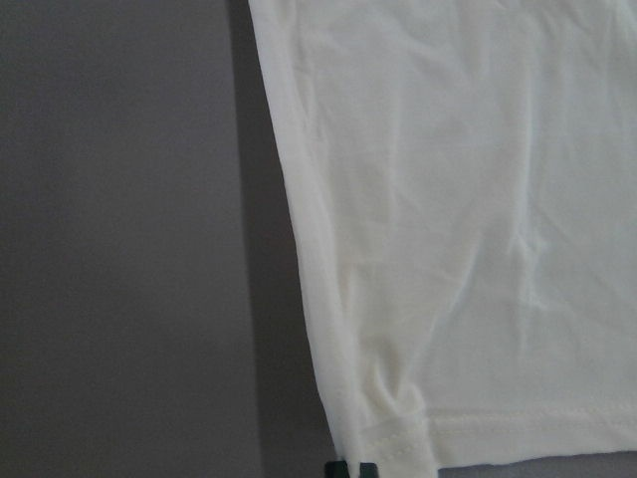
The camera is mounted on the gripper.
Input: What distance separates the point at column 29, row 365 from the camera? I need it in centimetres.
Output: Approximately 18.2 cm.
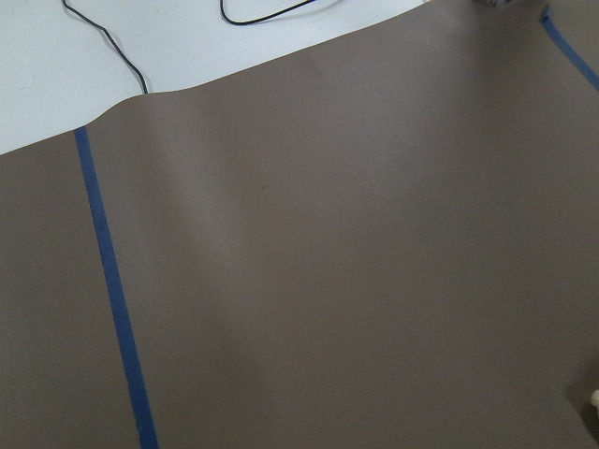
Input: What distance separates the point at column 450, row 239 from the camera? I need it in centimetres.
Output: Approximately 29.6 cm.
